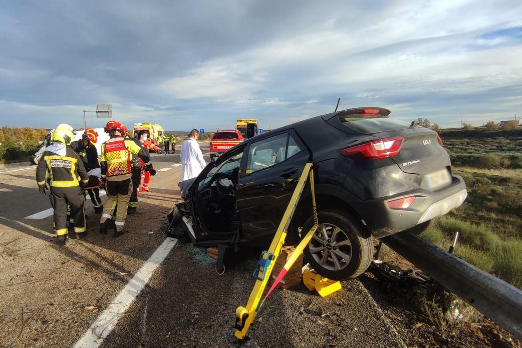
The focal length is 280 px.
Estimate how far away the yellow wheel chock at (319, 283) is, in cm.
280.5
